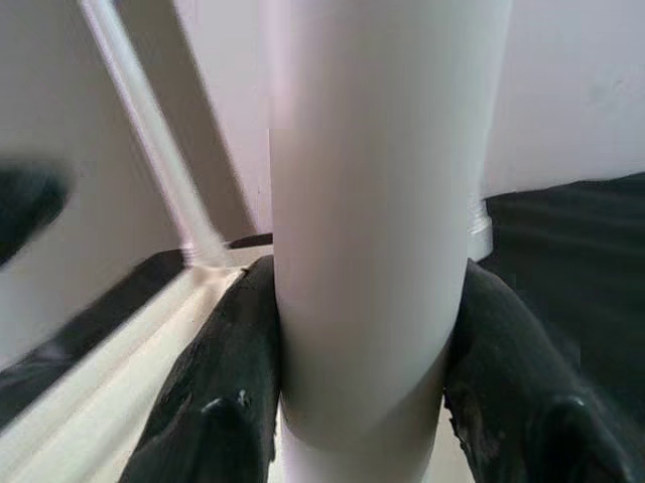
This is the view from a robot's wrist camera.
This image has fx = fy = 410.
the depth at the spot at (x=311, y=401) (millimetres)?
72
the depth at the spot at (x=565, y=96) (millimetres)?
482
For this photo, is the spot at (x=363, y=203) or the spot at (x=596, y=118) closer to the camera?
spot at (x=363, y=203)
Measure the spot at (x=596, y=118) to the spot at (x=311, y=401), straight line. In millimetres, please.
549
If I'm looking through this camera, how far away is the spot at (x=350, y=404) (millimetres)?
68
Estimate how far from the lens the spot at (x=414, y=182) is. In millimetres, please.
58
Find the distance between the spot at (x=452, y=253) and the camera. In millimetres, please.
64
